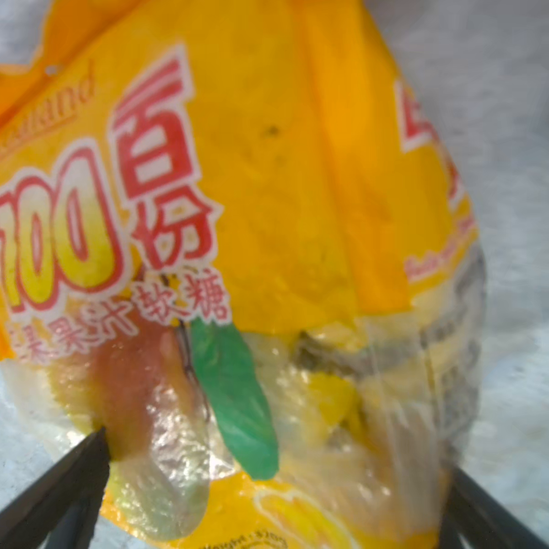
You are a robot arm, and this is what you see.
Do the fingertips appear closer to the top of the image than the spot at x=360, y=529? Yes
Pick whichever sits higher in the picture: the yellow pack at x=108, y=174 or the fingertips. The yellow pack at x=108, y=174
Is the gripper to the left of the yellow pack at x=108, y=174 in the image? No
